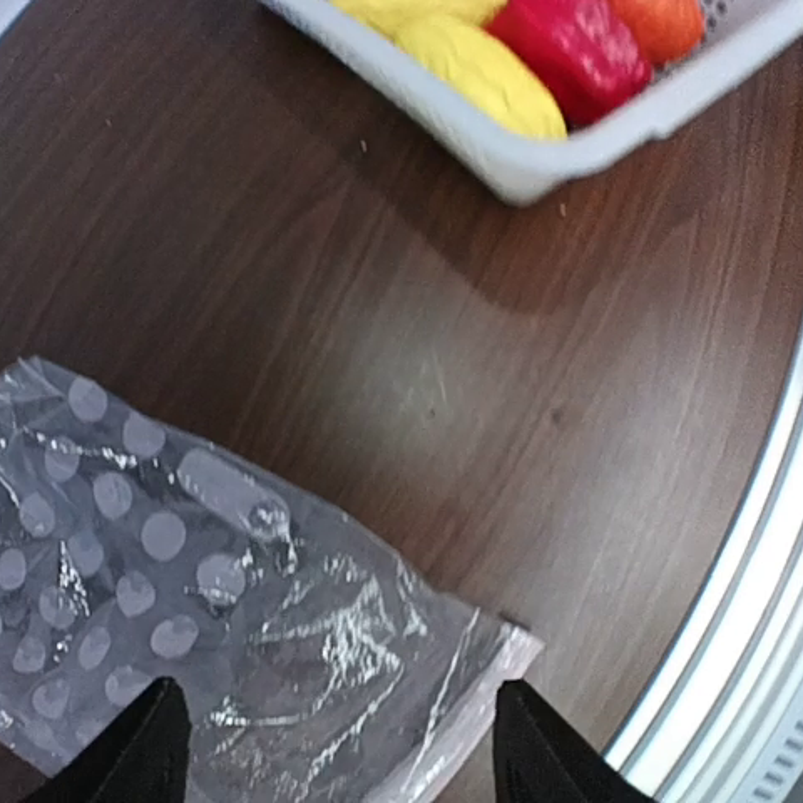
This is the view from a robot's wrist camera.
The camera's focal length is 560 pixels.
Input: Which side, left or right, should the arm veer to deliberately nudge the red pepper located at (574, 42)?
Output: right
Input: Is a small leftward camera yaw a good way to centre the basket located at (748, 32)?
Output: no
Input: With pixel x increasing to the right, is the basket located at (748, 32)'s x-coordinate minus the image centre's x negative or positive?
Output: positive
